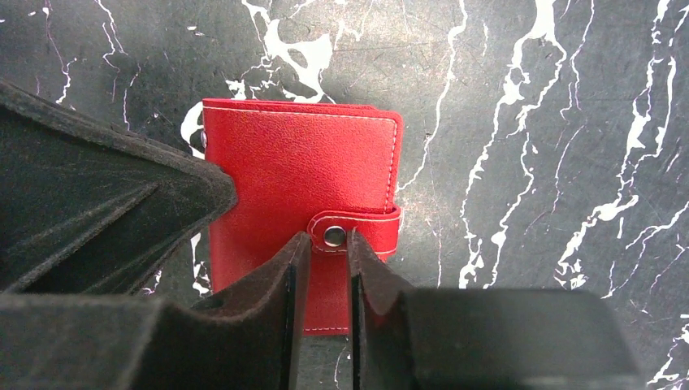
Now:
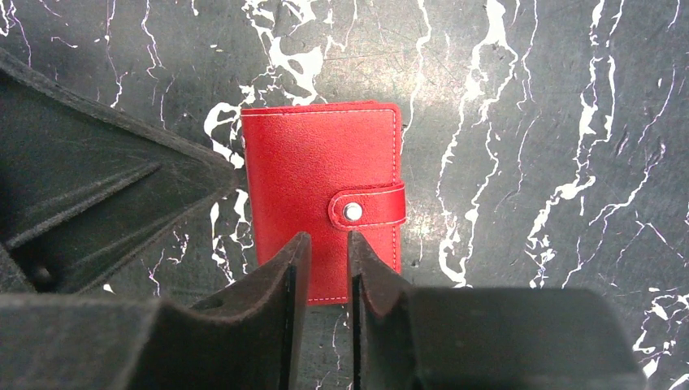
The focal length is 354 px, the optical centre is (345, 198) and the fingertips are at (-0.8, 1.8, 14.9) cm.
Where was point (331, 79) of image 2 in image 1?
[341, 75]
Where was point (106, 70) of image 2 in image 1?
[46, 54]
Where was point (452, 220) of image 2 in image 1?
[477, 244]
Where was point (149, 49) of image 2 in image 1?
[106, 28]
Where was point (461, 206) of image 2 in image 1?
[487, 228]
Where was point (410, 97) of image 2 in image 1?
[437, 101]
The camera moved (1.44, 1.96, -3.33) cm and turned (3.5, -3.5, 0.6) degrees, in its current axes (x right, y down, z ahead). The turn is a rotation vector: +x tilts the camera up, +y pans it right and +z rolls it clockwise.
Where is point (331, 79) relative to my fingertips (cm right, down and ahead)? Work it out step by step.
Match in image 1: (341, 75)
Lens distortion: small
Corrected for the turn = (341, 75) rotated by (-3.5, 3.5, -0.6) degrees = (361, 99)
Disparity in x = 361 - 331 = 30 px
Pixels from centre = 361 - 345 = 16 px
Depth = (focal length · move right - pixels from centre · move ahead) / disparity = (354 · 1.44 - 16 · (-3.33)) / 30 = (509.76 - (-53.28)) / 30 = 563.04 / 30 = 18.8 cm
Right of the camera = (x - centre x) · depth / focal length = (331 - 345) · 18.8 / 354 = -0.7 cm
Down from the camera = (y - centre y) · depth / focal length = (79 - 198) · 18.8 / 354 = -6.3 cm
Offset = (right, down, depth) - fingertips = (-0.7, -6.3, 18.8) - (-0.8, 1.8, 14.9) = (0.1, -8.1, 3.9) cm
Between the fingers? no
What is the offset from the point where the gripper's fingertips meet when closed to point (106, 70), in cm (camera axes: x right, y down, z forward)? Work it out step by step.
Match in image 1: (46, 54)
Lens distortion: small
Corrected for the turn = (46, 54) rotated by (-3.5, 3.5, -0.6) degrees = (86, 87)
Disparity in x = 86 - 106 = -20 px
Pixels from centre = 86 - 345 = -259 px
Depth = (focal length · move right - pixels from centre · move ahead) / disparity = (354 · 1.44 - (-259) · (-3.33)) / (-20) = (509.76 - 862.47) / (-20) = -352.71 / (-20) = 17.6 cm
Right of the camera ≈ -12.1 cm
Down from the camera ≈ -6.5 cm
Offset = (right, down, depth) - fingertips = (-12.1, -6.5, 17.6) - (-0.8, 1.8, 14.9) = (-11.3, -8.3, 2.7) cm
Between the fingers? no
